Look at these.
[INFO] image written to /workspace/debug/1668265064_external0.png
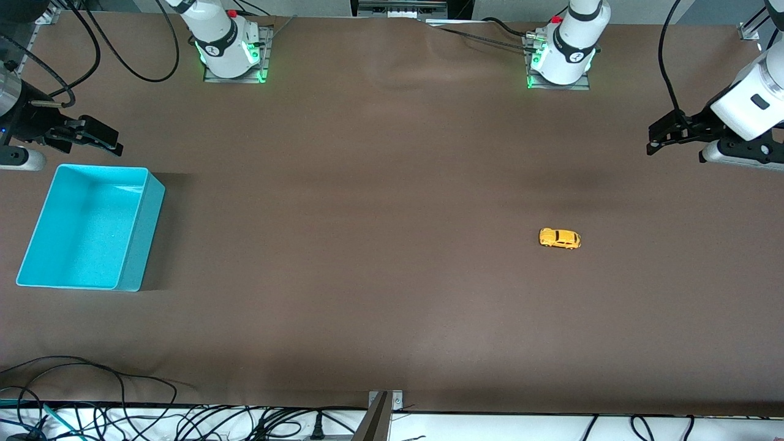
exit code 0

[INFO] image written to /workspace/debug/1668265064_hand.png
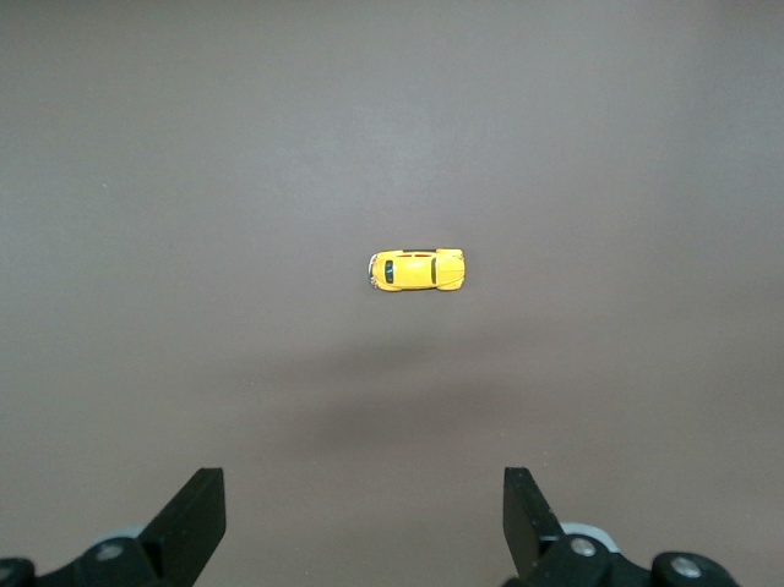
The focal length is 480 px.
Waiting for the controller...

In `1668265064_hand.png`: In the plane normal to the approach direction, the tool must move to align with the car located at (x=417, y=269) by 3 centimetres to the right and 6 centimetres up.
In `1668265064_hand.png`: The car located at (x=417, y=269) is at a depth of 53 centimetres.
